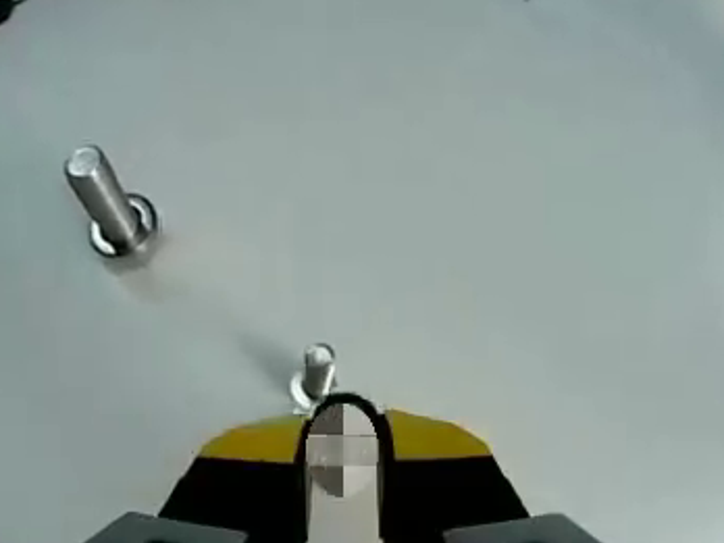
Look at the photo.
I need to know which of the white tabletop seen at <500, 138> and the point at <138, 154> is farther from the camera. white tabletop seen at <500, 138>
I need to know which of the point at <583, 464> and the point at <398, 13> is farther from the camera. point at <398, 13>
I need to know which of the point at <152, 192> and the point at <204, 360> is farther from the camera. point at <152, 192>
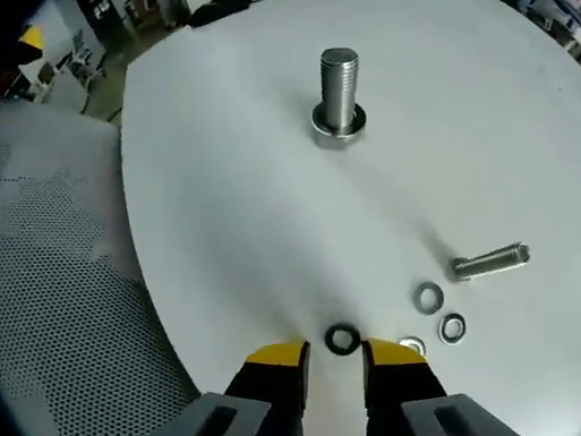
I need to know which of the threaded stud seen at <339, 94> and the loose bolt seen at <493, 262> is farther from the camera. threaded stud
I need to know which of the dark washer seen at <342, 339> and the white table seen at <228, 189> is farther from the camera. white table
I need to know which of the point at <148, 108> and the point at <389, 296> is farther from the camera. point at <148, 108>
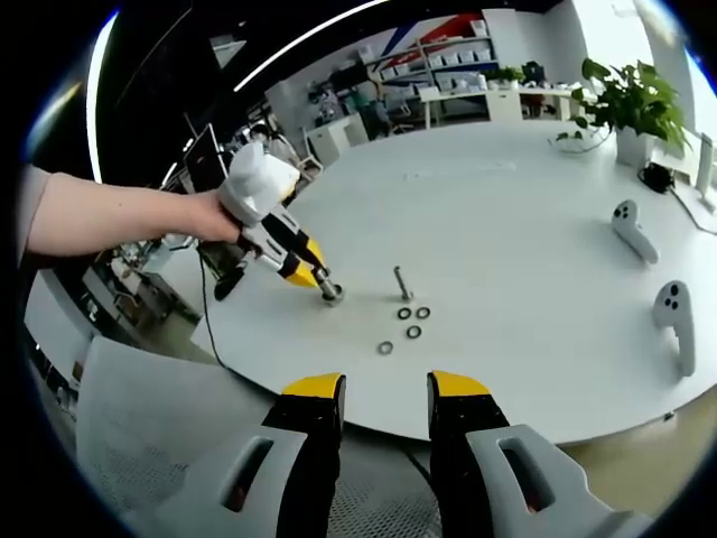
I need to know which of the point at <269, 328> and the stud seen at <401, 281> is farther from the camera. point at <269, 328>
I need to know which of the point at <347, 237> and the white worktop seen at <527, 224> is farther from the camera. point at <347, 237>
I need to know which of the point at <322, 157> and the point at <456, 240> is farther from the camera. point at <322, 157>
